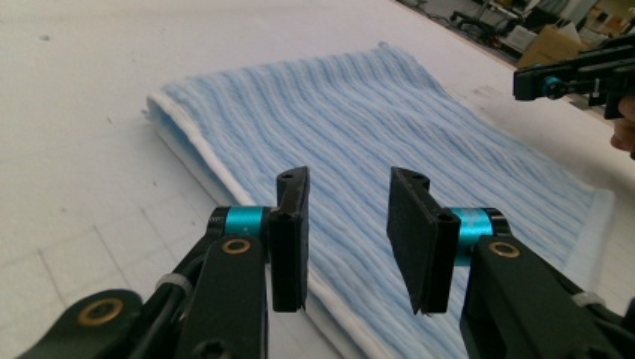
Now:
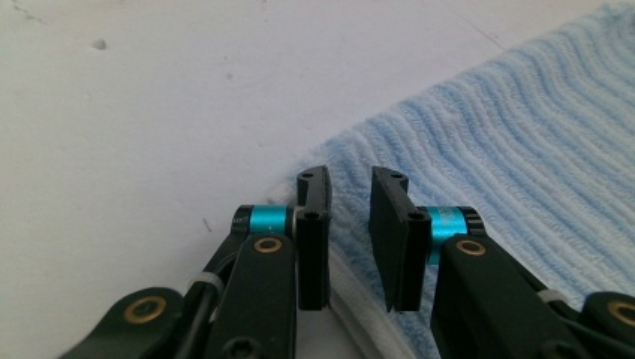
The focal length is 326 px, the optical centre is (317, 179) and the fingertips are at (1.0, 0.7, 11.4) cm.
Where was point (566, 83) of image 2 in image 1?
[345, 79]
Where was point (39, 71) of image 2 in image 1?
out of view
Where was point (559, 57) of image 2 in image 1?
[340, 65]
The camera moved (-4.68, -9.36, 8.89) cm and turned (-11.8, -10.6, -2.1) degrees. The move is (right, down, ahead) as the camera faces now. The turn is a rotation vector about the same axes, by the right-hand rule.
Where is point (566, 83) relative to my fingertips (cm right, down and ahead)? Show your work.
In image 1: (345, 79)
Lens distortion: small
With the camera's turn undone = (345, 79) rotated by (11.8, 10.6, 2.1) degrees = (419, -4)
Parallax in x = 419 − 566 = -147 px
Pixels from centre = 419 − 317 = 102 px
Depth = (focal length × move right − pixels from centre × move ahead) ÷ parallax = (326 × (-4.68) − 102 × 8.89) ÷ (-147) = (-1525.68 − 906.78) ÷ (-147) = -2432.46 ÷ (-147) = 16.5 cm
Right of the camera ≈ 12.7 cm
Down from the camera ≈ -5.0 cm
Offset = (right, down, depth) − fingertips = (12.7, -5.0, 16.5) − (1.0, 0.7, 11.4) = (11.7, -5.7, 5.1) cm
Between the fingers? no
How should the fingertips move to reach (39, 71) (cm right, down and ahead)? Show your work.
In image 1: out of view, so can't triangulate
Depth ≈ 13.3 cm
Right of the camera ≈ -11.5 cm
Down from the camera ≈ -4.5 cm
Offset = (right, down, depth) − fingertips = (-11.5, -4.5, 13.3) − (1.0, 0.7, 11.4) = (-12.5, -5.2, 1.9) cm
Between the fingers? no
